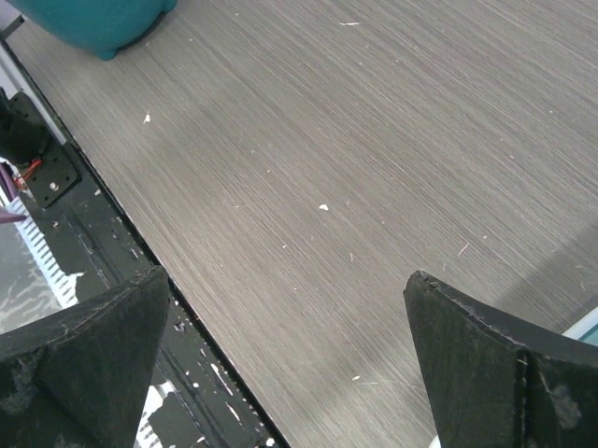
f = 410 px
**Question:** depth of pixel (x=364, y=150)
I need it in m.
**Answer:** Roughly 0.46 meters.

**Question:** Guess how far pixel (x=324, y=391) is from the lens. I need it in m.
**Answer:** 0.41 meters or so.

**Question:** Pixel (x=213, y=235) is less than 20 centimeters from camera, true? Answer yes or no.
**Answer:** No.

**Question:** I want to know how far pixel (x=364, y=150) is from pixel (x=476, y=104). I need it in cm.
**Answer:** My estimate is 13 centimeters.

